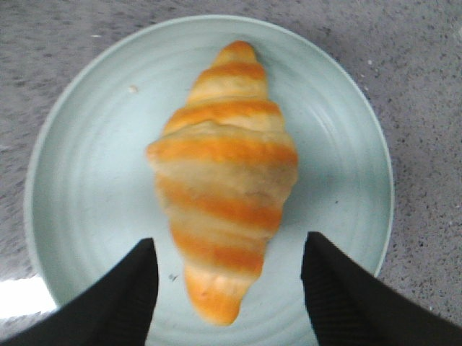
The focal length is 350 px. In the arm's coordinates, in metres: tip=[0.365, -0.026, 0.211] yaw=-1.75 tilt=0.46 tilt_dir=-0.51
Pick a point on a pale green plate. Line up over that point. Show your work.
Pale green plate: at (92, 205)
Spot straight below the gripper: (214, 237)
Error right in the image ~ -0.067 m
Error up in the image ~ 0.018 m
Image right, in the arm's axes = (cos(yaw), sin(yaw)) = (cos(-1.75), sin(-1.75)) = (-0.178, -0.984)
Image up, in the arm's axes = (-sin(yaw), cos(yaw)) = (0.984, -0.178)
Move = error right * image right + error up * image up = -0.067 * (-0.178, -0.984) + 0.018 * (0.984, -0.178) = (0.030, 0.063) m
Target = tip + move = (0.365, -0.026) + (0.030, 0.063) = (0.395, 0.037) m
Length of the move = sqrt(0.030**2 + 0.063**2) = 0.070 m
Already lined up (within 0.02 m)? 0.070 >= 0.02, so no
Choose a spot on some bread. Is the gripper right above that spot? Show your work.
Bread: at (224, 158)
Spot straight below the gripper: (214, 237)
Error right in the image ~ 0.004 m
Error up in the image ~ 0.039 m
Image right, in the arm's axes = (cos(yaw), sin(yaw)) = (cos(-1.75), sin(-1.75)) = (-0.178, -0.984)
Image up, in the arm's axes = (-sin(yaw), cos(yaw)) = (0.984, -0.178)
Move = error right * image right + error up * image up = 0.004 * (-0.178, -0.984) + 0.039 * (0.984, -0.178) = (0.038, -0.011) m
Target = tip + move = (0.365, -0.026) + (0.038, -0.011) = (0.403, -0.037) m
Length of the move = sqrt(0.038**2 + (-0.011)**2) = 0.040 m
Lined up (within 0.02 m)? 0.040 >= 0.02, so no
